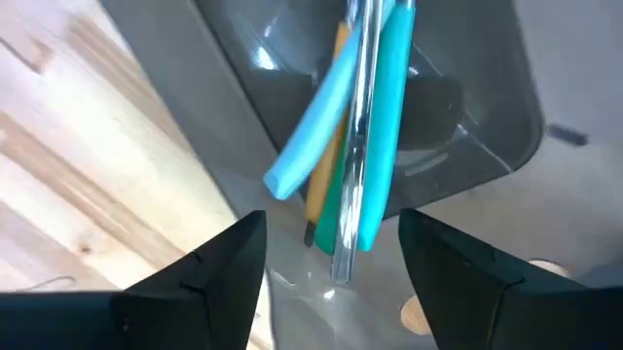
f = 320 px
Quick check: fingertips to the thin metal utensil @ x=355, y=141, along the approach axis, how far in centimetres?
1.8 centimetres forward.

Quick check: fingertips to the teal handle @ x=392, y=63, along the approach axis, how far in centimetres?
2.4 centimetres forward.

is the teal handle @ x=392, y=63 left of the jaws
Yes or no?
no

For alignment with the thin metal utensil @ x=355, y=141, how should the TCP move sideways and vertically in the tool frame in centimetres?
Move 0.6 centimetres right and 2.5 centimetres up.

